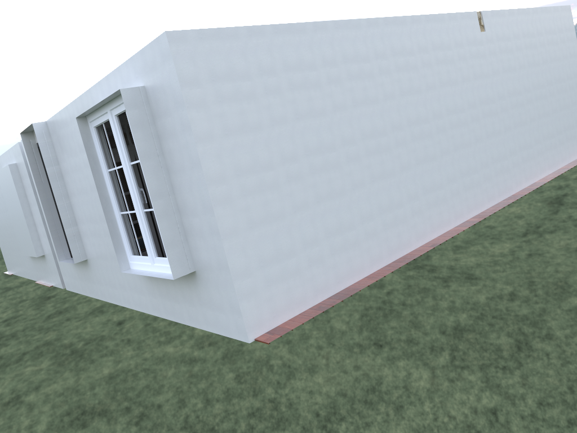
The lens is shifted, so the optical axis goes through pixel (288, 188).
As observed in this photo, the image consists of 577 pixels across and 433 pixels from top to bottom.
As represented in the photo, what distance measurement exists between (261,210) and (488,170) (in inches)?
173

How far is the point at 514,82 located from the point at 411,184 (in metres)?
3.45

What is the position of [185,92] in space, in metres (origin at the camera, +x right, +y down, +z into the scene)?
(-0.95, -0.88, 4.57)

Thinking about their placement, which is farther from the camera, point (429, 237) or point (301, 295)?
point (429, 237)

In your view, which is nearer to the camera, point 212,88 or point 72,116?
point 212,88

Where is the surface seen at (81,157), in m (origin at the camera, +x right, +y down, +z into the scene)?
(-2.95, -0.45, 7.10)

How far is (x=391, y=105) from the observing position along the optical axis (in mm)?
6410

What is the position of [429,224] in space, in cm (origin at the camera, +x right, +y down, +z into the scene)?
(189, 48, 670)

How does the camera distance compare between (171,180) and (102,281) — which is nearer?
(171,180)

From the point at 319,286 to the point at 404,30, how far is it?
11.9 feet

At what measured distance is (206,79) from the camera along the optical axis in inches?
186

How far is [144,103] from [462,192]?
4.65 metres

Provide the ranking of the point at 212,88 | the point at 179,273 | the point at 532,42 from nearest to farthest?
1. the point at 212,88
2. the point at 179,273
3. the point at 532,42

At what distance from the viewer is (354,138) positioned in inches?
234

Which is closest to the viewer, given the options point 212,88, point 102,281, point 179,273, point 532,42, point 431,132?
point 212,88

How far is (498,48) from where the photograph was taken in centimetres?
824

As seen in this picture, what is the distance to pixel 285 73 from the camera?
534cm

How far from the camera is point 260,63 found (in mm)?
5138

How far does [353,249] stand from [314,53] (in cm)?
227

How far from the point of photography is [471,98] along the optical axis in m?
7.60

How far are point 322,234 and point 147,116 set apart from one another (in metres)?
2.23

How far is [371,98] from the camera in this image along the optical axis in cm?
617

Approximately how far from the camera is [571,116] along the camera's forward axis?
982 centimetres
